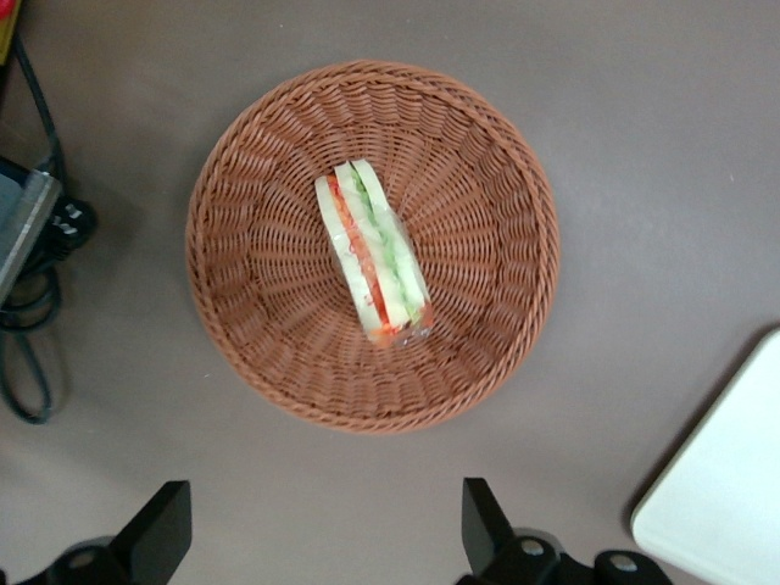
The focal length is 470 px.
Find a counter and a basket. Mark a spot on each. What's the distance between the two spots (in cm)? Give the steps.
Counter: pixel (634, 146), depth: about 39.9 cm
Basket: pixel (488, 160), depth: about 37.0 cm
Offset across the image: about 13.2 cm
Depth offset = 39.9 - 37.0 = 2.9 cm
Total distance = sqrt(offset across the image^2 + depth offset^2) = sqrt(13.2^2 + 2.9^2) = 13.5 cm
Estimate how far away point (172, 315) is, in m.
0.441
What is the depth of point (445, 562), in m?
0.498
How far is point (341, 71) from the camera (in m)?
0.343
